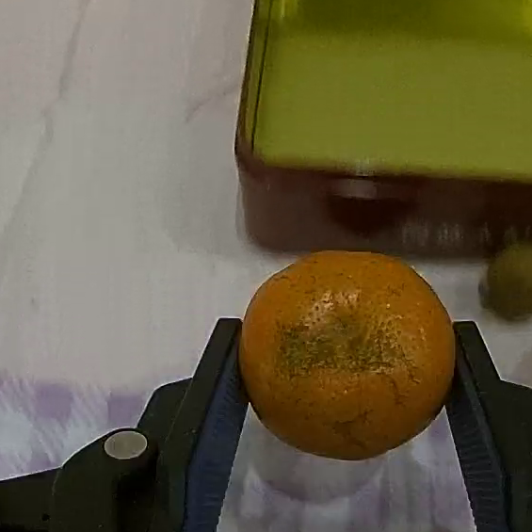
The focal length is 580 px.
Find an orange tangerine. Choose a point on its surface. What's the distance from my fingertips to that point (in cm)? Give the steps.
Where the fingertips would meet: pixel (340, 332), depth ≈ 13.1 cm
Orange tangerine: pixel (346, 354), depth ≈ 9.6 cm
Ahead = object depth − fingertip depth = 9.6 − 13.1 = -3.5 cm
Right of the fingertips ≈ 0.1 cm
Down from the fingertips ≈ -0.5 cm
Total distance = √(ahead² + right² + down²) = √((-3.5)² + 0.1² + (-0.5)²) = 3.5 cm
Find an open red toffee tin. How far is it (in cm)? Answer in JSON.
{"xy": [516, 56], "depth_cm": 27.1}
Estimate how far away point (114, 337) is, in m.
0.179
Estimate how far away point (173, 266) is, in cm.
19.6
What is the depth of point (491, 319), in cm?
19.3
